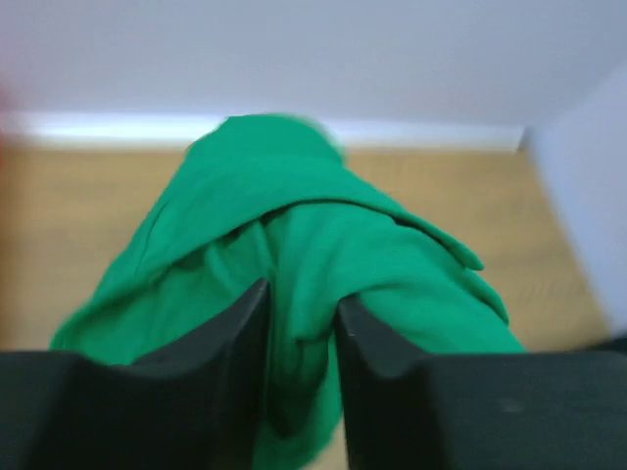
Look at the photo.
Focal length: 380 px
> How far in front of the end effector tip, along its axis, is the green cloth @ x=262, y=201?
Approximately 2.4 centimetres
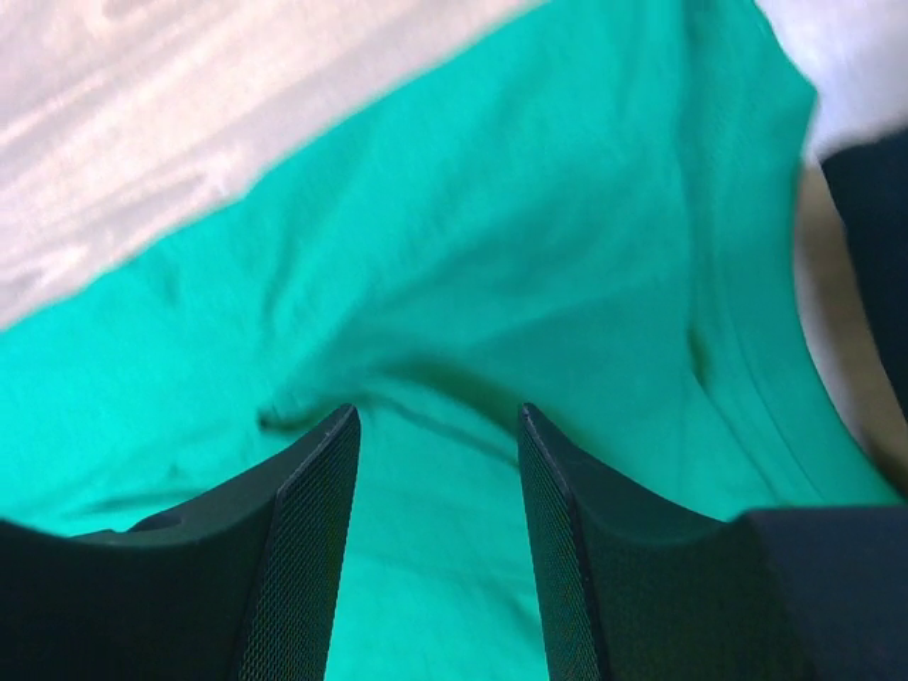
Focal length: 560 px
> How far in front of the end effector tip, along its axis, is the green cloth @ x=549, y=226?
Approximately 6.7 centimetres
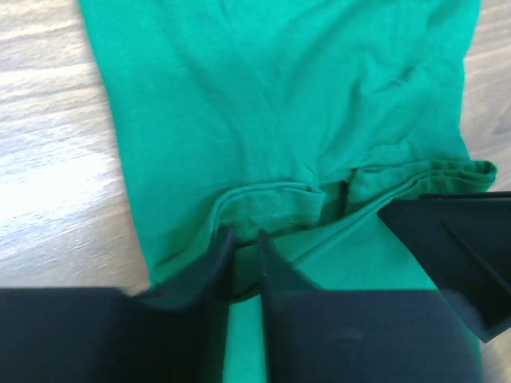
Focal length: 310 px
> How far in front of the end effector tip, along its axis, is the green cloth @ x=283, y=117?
Approximately 5.5 centimetres
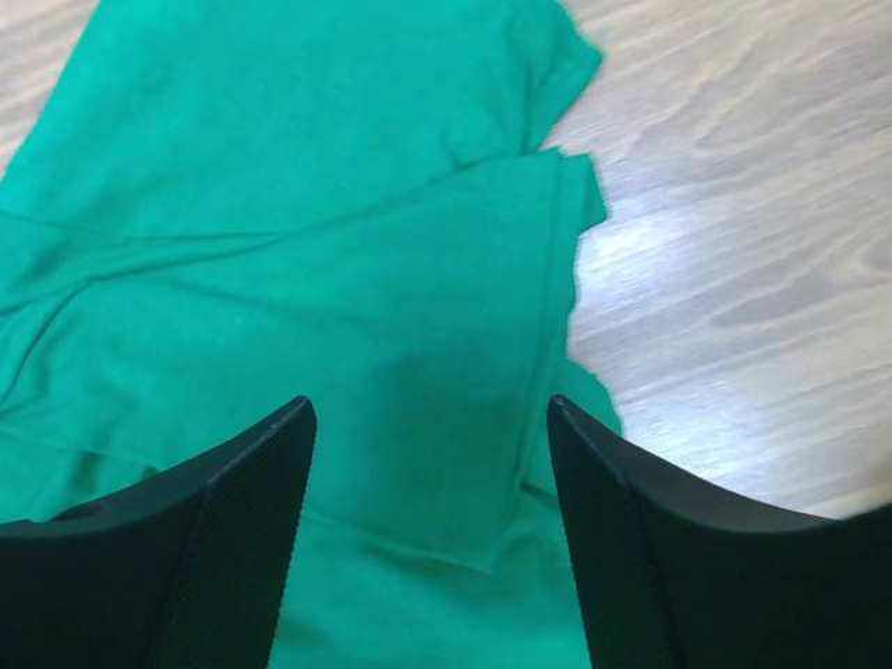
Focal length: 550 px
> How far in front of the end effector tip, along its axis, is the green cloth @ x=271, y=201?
Approximately 9.2 centimetres
